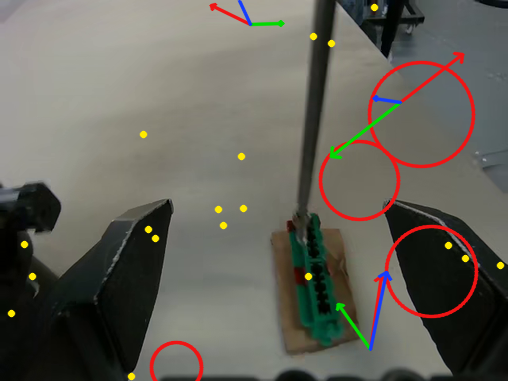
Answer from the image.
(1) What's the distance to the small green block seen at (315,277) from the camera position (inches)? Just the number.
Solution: 4.4
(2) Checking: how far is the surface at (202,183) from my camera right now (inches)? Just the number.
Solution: 6.5
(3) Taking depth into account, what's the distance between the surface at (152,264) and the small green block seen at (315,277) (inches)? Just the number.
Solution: 2.3
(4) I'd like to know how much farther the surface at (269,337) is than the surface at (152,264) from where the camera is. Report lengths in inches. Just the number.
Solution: 1.2
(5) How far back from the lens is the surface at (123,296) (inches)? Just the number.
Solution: 2.6
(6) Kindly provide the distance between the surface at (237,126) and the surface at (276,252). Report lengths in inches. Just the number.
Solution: 3.8
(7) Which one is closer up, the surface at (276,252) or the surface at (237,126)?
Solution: surface at (276,252)
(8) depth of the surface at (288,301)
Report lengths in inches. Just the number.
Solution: 4.5
